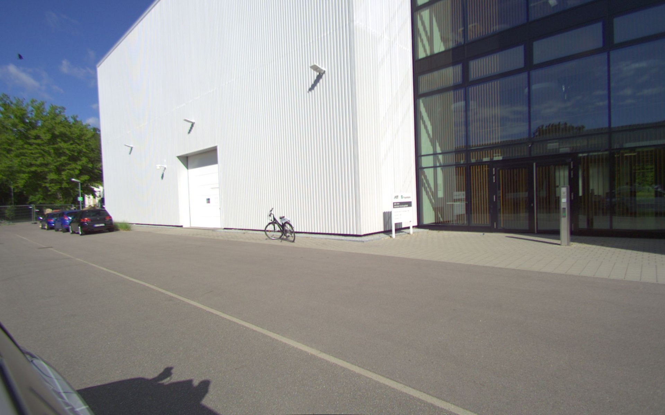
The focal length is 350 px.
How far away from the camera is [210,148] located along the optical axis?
19799 millimetres

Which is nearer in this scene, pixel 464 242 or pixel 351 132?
pixel 464 242

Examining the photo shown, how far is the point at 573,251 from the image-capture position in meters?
7.74

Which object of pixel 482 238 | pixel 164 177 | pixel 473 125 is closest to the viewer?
pixel 482 238

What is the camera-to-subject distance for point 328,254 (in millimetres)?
8980

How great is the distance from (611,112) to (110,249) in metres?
17.2

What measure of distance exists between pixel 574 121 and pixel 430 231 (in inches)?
222

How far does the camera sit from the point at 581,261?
677 cm

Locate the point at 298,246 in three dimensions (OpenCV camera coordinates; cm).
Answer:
(-91, 120, 1068)

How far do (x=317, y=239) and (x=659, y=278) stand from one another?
8788 millimetres

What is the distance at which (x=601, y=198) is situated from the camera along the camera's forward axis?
10.3m

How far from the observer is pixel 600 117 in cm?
1018

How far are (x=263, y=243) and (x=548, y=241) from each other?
866cm

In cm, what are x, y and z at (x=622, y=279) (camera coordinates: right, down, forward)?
(458, 111, 536)

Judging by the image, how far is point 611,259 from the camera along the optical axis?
6.81m

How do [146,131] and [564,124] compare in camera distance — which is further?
[146,131]

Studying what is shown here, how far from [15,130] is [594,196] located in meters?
57.3

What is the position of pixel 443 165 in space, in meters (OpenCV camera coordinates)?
(5.56, -1.88, 16.46)

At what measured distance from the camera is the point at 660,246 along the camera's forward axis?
7.93 m

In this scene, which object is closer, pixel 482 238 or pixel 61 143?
pixel 482 238

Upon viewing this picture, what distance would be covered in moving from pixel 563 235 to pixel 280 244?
8743 mm

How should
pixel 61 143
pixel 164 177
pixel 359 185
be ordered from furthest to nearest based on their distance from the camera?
pixel 61 143
pixel 164 177
pixel 359 185

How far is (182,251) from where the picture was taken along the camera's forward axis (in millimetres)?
11181
